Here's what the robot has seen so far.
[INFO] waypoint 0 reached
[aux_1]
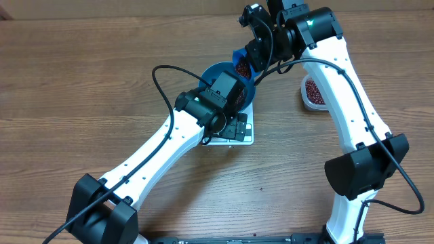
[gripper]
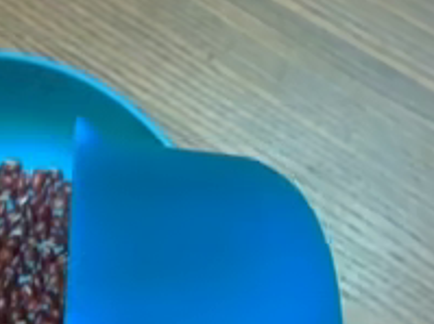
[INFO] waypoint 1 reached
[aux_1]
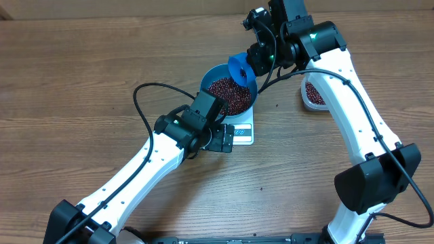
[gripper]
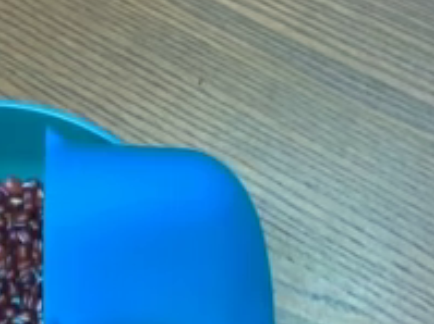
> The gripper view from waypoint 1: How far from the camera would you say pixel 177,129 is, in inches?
13.2 inches
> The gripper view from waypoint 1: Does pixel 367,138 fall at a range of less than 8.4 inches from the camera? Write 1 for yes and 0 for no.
0
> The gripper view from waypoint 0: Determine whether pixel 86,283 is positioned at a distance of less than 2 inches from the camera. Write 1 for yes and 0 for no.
0
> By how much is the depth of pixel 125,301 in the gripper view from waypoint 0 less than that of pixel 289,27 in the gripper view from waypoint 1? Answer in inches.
9.9 inches
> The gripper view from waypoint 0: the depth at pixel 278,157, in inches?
13.0 inches
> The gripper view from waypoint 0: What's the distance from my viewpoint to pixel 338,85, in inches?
13.3 inches
